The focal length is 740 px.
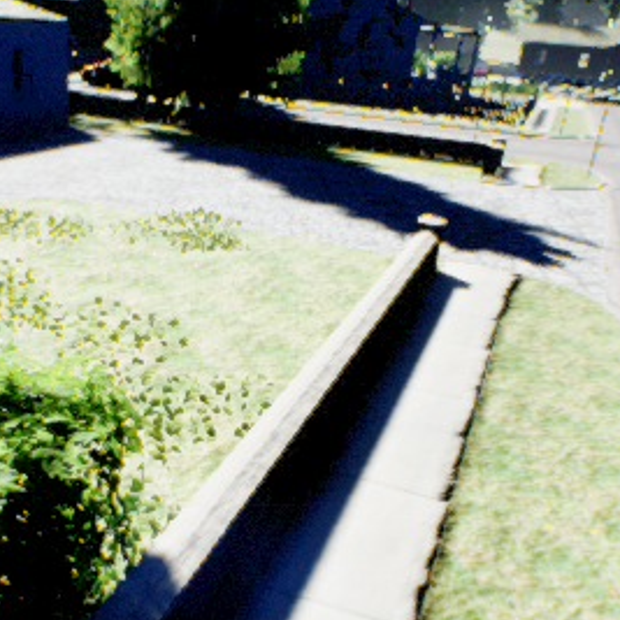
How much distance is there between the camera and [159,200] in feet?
57.1

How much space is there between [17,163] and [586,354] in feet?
51.3

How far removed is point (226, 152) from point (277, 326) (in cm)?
1549

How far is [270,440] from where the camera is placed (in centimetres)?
594

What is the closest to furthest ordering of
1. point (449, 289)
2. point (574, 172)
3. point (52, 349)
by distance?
point (52, 349) < point (449, 289) < point (574, 172)

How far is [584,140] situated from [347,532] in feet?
117

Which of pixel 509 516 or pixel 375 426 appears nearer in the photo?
pixel 509 516

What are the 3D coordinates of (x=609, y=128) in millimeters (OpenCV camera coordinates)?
(16978, -10104, 45460)

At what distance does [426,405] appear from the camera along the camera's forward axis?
8538mm

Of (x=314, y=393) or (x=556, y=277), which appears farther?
(x=556, y=277)

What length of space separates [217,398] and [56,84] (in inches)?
851

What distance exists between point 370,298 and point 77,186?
430 inches

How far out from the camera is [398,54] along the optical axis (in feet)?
157

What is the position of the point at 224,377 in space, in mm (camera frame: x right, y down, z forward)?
(-1062, 842, 8874)

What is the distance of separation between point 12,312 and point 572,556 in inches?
303

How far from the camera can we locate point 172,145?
25346mm

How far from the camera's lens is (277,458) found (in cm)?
582

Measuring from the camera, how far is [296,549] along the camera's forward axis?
5.80 m

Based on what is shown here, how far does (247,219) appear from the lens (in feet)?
54.2

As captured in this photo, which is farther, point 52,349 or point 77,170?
point 77,170

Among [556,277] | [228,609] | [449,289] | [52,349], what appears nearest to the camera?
[228,609]

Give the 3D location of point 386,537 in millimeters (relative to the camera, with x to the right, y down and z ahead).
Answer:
(622, 1915, 6089)

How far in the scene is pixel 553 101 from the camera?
2551 inches
